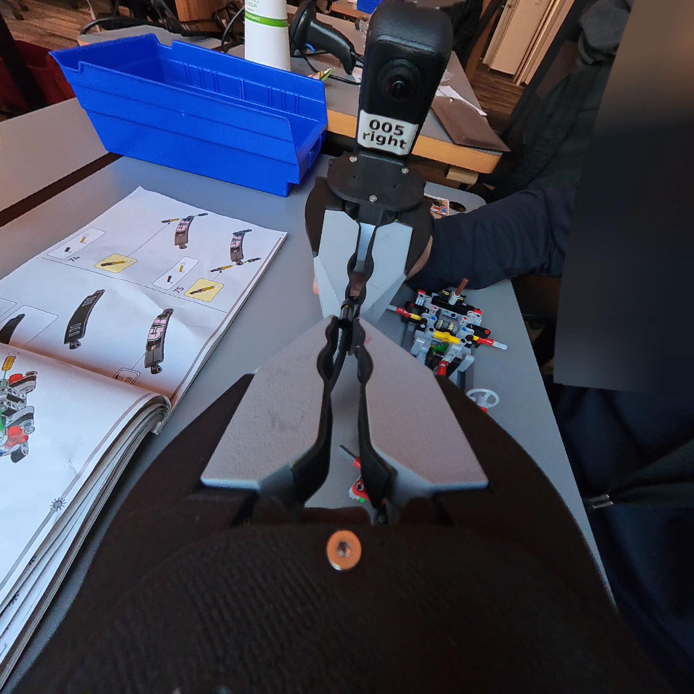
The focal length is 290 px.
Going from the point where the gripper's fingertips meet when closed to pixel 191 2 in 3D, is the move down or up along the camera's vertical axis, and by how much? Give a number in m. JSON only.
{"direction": "up", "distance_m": 0.729}

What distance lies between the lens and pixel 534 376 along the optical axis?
1.006ft

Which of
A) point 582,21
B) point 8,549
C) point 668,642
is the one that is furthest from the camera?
point 582,21

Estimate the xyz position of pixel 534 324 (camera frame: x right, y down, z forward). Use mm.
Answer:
(303, -37, 470)

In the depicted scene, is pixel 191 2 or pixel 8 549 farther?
pixel 191 2

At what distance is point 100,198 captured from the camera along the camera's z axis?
354mm

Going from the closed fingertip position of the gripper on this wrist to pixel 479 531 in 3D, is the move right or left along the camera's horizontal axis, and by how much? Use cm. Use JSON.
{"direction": "right", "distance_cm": 2.6}

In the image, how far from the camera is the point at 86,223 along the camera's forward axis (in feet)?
1.06

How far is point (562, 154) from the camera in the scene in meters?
0.89

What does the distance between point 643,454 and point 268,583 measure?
32.2cm

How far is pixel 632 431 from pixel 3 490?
16.90 inches

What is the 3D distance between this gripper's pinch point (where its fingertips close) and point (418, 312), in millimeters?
167

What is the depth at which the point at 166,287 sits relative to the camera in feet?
0.93

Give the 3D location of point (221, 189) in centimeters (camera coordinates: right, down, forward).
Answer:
(-17.9, -22.5, 41.5)

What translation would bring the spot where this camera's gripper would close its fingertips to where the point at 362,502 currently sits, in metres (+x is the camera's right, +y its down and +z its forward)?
(0.011, 0.124, 0.051)

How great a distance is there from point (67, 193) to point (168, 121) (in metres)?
0.15

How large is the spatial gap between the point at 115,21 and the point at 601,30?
1.19 metres

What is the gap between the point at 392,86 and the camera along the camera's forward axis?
0.17 metres

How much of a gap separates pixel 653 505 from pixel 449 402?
25.1 cm

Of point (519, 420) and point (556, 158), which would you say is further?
point (556, 158)

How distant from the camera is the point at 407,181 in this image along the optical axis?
8.52 inches

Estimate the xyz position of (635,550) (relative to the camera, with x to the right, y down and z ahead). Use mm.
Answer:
(217, 153, 219)

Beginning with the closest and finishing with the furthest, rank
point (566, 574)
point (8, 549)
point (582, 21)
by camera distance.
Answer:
point (566, 574), point (8, 549), point (582, 21)

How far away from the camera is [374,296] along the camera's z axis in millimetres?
178

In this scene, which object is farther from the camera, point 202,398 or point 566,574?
point 202,398

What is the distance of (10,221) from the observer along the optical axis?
30.4cm

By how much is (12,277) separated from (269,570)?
364 mm
